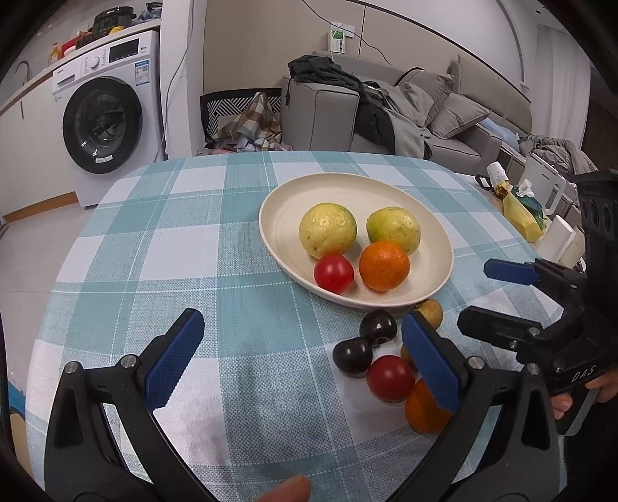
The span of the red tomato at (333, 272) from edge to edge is 28 mm.
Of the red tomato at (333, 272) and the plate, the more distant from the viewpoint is the plate.
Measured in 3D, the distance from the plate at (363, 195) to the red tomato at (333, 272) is 161 mm.
